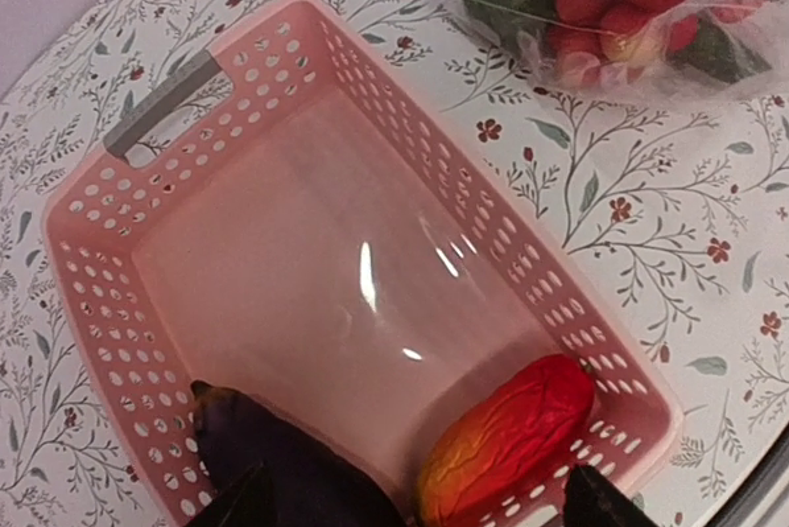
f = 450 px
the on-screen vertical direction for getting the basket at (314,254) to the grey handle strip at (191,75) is up
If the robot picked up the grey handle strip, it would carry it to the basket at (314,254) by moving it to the right in the frame.
